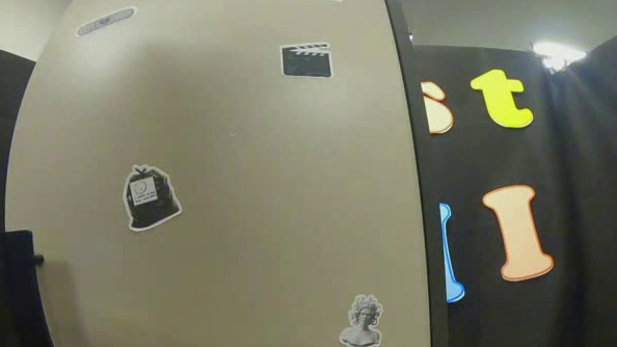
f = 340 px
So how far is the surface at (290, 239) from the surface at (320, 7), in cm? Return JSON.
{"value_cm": 26.2}
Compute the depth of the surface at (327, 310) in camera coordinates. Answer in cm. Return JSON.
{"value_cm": 23.5}
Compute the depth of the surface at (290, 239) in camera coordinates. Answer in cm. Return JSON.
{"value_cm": 24.0}
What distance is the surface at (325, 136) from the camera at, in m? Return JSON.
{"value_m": 0.271}
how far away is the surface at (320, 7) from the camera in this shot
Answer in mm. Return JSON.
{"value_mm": 306}
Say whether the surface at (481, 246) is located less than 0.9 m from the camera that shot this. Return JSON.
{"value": true}
